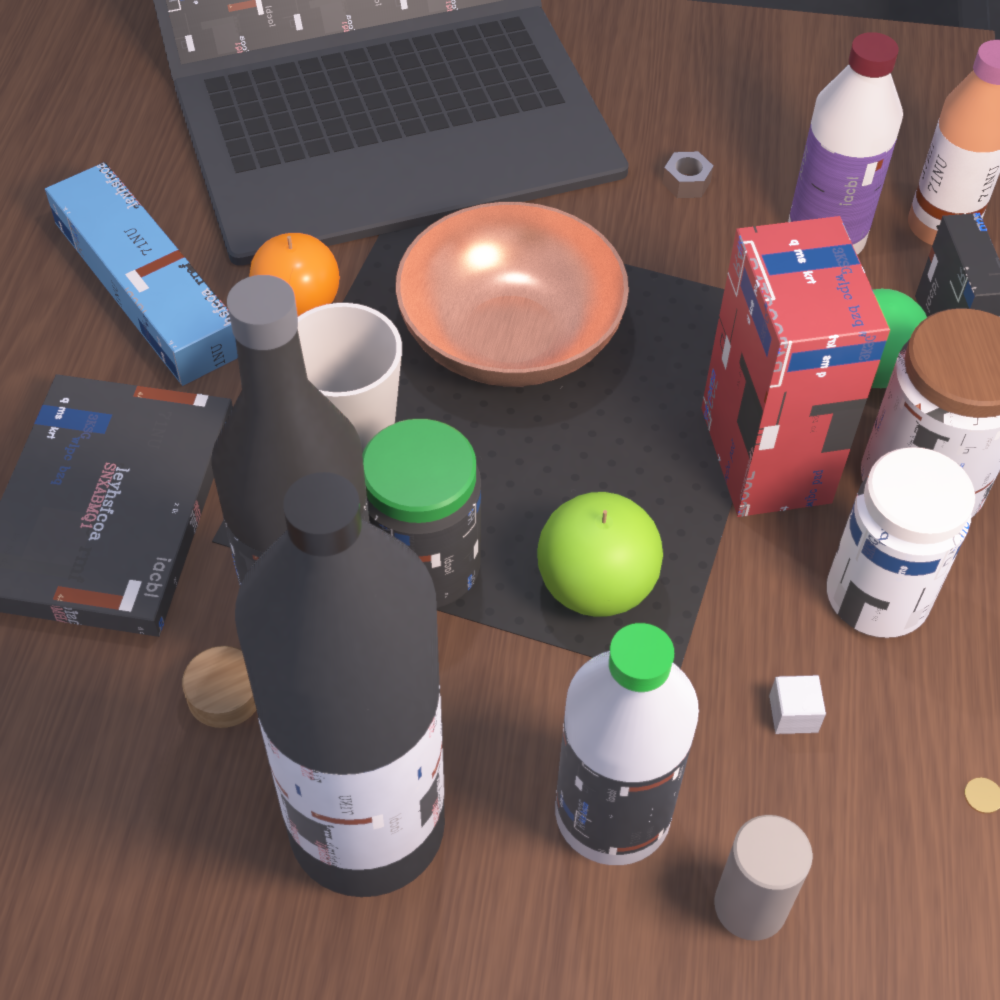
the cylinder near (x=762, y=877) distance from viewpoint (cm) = 75.7
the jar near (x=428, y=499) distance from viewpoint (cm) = 84.8
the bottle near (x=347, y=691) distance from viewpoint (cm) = 63.8
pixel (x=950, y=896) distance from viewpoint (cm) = 83.3
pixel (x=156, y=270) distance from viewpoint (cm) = 104.7
